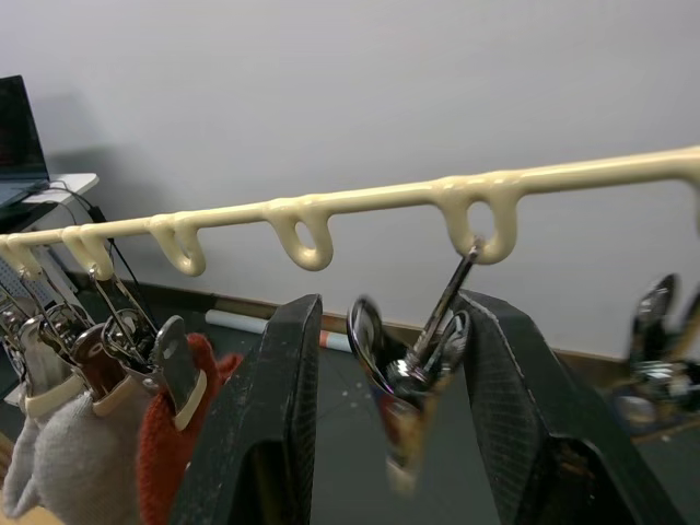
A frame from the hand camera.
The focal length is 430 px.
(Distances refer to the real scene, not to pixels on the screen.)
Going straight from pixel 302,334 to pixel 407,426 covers 4.8 cm.
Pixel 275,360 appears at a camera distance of 7.2 cm.
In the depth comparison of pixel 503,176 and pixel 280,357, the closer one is pixel 280,357.
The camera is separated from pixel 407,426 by 10.9 cm.
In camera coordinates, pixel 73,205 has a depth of 101.3 cm.
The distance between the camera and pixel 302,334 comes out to 7.9 cm.
